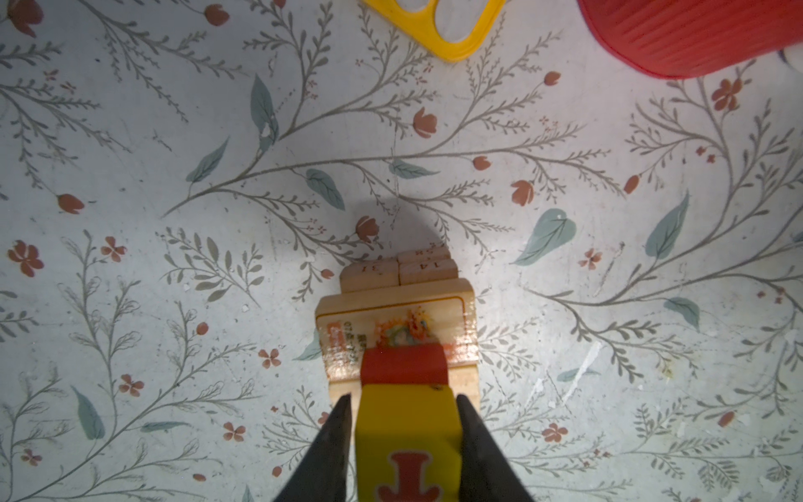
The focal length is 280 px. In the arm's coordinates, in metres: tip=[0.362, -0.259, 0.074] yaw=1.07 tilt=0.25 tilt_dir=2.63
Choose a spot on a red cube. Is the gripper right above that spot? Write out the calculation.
Red cube: at (404, 367)
Going straight down, the gripper lands at: (399, 414)
Gap right in the image ~ 0.001 m
Gap up in the image ~ 0.014 m
Image right, in the arm's axes = (cos(yaw), sin(yaw)) = (cos(1.07), sin(1.07)) = (0.480, 0.877)
Image up, in the arm's axes = (-sin(yaw), cos(yaw)) = (-0.877, 0.480)
Move = gap right * image right + gap up * image up = 0.001 * (0.480, 0.877) + 0.014 * (-0.877, 0.480) = (-0.012, 0.008) m
New position = tip + move = (0.362, -0.259) + (-0.012, 0.008) = (0.350, -0.251) m
Distance to move = sqrt((-0.012)**2 + 0.008**2) = 0.014 m
Lined up (within 0.02 m)? 0.014 < 0.02, so yes
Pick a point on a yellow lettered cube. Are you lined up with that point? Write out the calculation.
Yellow lettered cube: at (408, 438)
Going straight down, the gripper lands at: (399, 414)
Gap right in the image ~ 0.002 m
Gap up in the image ~ 0.009 m (as if seen from straight overhead; perspective puts the point's pixel below the landing spot)
Image right, in the arm's axes = (cos(yaw), sin(yaw)) = (cos(1.07), sin(1.07)) = (0.480, 0.877)
Image up, in the arm's axes = (-sin(yaw), cos(yaw)) = (-0.877, 0.480)
Move = gap right * image right + gap up * image up = 0.002 * (0.480, 0.877) + 0.009 * (-0.877, 0.480) = (-0.007, 0.006) m
New position = tip + move = (0.362, -0.259) + (-0.007, 0.006) = (0.355, -0.253) m
Distance to move = sqrt((-0.007)**2 + 0.006**2) = 0.009 m
Lined up (within 0.02 m)? 0.009 < 0.02, so yes
